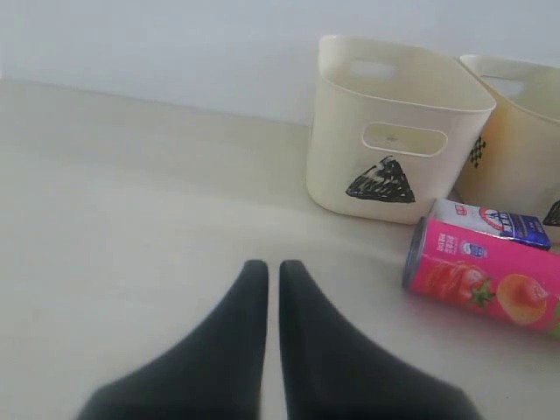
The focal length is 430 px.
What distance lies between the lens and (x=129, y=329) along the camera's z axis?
0.313 meters

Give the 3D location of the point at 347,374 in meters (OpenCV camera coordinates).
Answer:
(0.010, 0.026, 0.061)

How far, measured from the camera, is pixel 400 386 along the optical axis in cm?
5.6

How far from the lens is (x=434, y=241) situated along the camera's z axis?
35.6 cm

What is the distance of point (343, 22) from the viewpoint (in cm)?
59.5

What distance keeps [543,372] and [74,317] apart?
352 mm

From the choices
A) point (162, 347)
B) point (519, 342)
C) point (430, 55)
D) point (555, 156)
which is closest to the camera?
point (162, 347)

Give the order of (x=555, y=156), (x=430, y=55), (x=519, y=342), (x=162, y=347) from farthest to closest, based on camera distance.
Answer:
(x=430, y=55), (x=555, y=156), (x=519, y=342), (x=162, y=347)

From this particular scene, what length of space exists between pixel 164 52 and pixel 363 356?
640 mm

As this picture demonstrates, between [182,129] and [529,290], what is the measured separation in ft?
1.486

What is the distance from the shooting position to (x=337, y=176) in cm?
44.5

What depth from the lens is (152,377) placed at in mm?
62

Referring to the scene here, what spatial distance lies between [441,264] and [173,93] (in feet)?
1.586

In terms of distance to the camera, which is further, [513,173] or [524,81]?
[524,81]

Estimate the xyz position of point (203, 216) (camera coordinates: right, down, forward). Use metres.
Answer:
(-0.076, 0.026, 0.438)

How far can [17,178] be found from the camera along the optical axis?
1.483 feet

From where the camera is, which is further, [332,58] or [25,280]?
[332,58]

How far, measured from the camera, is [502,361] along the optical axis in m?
0.333

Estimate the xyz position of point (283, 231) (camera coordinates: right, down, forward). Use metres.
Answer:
(0.005, 0.041, 0.434)

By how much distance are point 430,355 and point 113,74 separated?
1.904ft

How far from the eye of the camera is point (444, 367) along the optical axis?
12.68 inches

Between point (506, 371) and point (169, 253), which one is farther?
point (169, 253)

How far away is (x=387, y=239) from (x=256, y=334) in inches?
15.28
